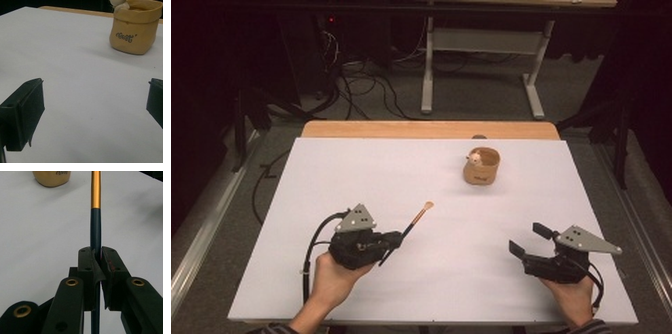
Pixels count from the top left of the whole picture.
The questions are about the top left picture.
distance camera to the pouch at x=136, y=28:
0.237 m
straight-line distance the pouch at x=136, y=28 to pixel x=40, y=124:
0.204 m
farther item, pixel x=126, y=132 vs pixel x=1, y=115:
Pixel x=126, y=132
pixel x=126, y=110 camera distance:
0.182 m
pixel x=40, y=124 camera depth:
0.180 m
pixel x=24, y=35/pixel x=161, y=11 closer to camera:
Pixel x=161, y=11
pixel x=160, y=156 camera depth:
0.138 m
distance pixel x=160, y=156 to pixel x=126, y=110:
0.059 m
